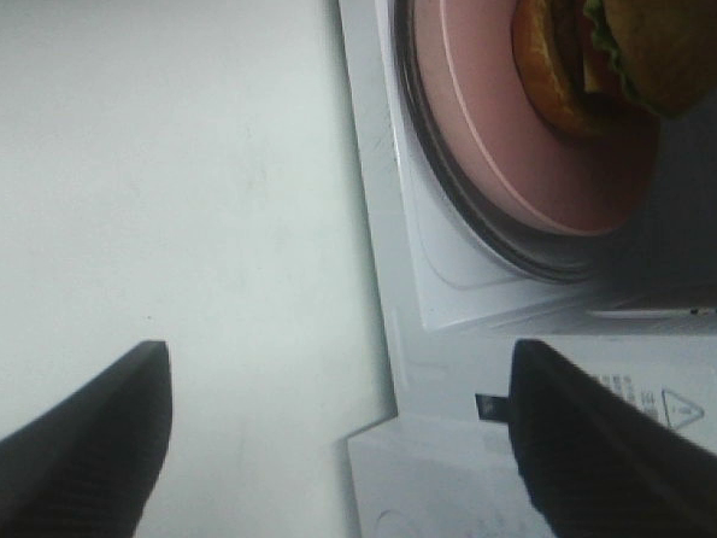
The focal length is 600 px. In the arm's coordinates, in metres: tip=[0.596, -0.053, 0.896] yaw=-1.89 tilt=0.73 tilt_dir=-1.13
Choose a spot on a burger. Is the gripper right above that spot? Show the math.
Burger: at (632, 30)
Where the gripper would land: (125, 335)
Gap right in the image ≈ 0.207 m
Gap up in the image ≈ 0.145 m
Image right, in the arm's axes = (cos(yaw), sin(yaw)) = (cos(-1.89), sin(-1.89)) = (-0.314, -0.949)
Image up, in the arm's axes = (-sin(yaw), cos(yaw)) = (0.949, -0.314)
Move = gap right · image right + gap up · image up = 0.207 · (-0.314, -0.949) + 0.145 · (0.949, -0.314) = (0.073, -0.242) m
New position = tip + move = (0.596, -0.053) + (0.073, -0.242) = (0.669, -0.295) m
Length of the move = √(0.073² + (-0.242)²) = 0.253 m
Lined up (within 0.02 m)? 0.253 ≥ 0.02, so no
